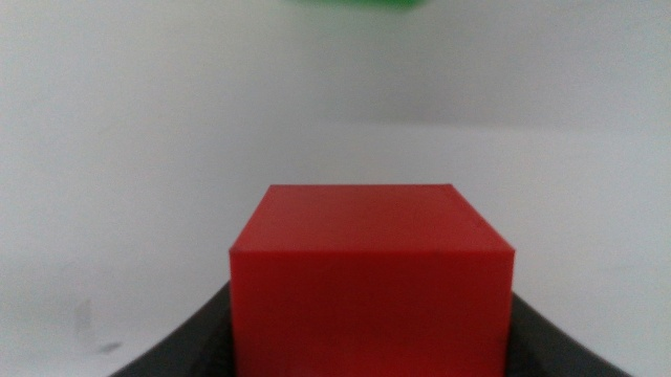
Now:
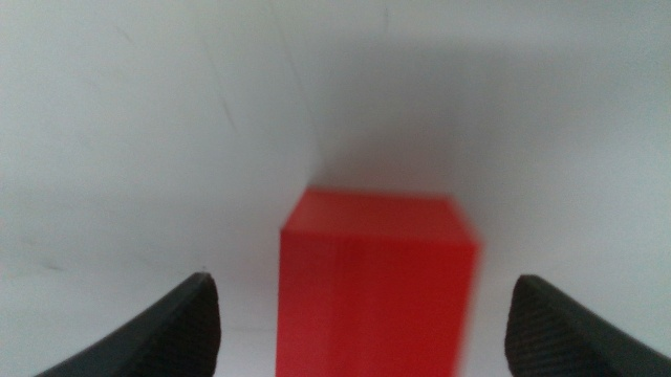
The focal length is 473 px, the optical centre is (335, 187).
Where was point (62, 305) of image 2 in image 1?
out of view
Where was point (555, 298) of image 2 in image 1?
on the gripper
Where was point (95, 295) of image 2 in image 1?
out of view
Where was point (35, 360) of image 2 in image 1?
out of view
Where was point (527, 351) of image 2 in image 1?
on the gripper
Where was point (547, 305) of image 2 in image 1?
on the gripper
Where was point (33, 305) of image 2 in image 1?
out of view
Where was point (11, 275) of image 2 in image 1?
out of view
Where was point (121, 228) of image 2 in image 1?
out of view
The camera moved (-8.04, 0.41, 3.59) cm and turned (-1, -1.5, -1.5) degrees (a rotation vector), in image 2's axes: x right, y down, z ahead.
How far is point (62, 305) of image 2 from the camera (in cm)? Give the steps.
In image 1: out of view, so can't triangulate
Depth ≈ 18.2 cm
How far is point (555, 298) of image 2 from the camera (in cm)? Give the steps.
In image 1: it moves with the camera, so can't triangulate
Depth ≈ 10.2 cm
